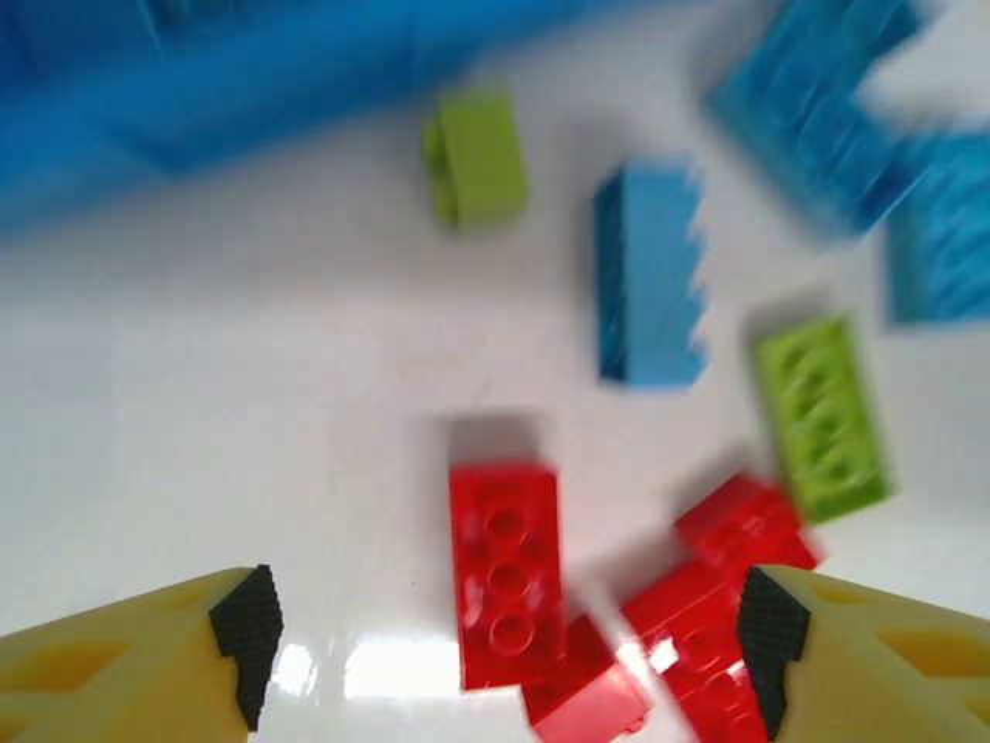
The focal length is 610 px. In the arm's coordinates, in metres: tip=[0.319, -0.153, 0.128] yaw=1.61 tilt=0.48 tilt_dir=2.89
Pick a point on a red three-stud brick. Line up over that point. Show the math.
Red three-stud brick: pixel (503, 571)
Where the gripper would land: (464, 495)
Error right in the image ≈ 0.011 m
Error up in the image ≈ -0.023 m
Image right, in the arm's axes = (cos(yaw), sin(yaw)) = (cos(1.61), sin(1.61)) = (-0.039, 0.999)
Image up, in the arm's axes = (-sin(yaw), cos(yaw)) = (-0.999, -0.039)
Move = error right × image right + error up × image up = 0.011 × (-0.039, 0.999) + (-0.023) × (-0.999, -0.039) = (0.023, 0.012) m
New position = tip + move = (0.319, -0.153) + (0.023, 0.012) = (0.342, -0.141) m
Length of the move = √(0.023² + 0.012²) = 0.026 m
Lined up before moving (within 0.02 m)? 0.026 ≥ 0.02, so no
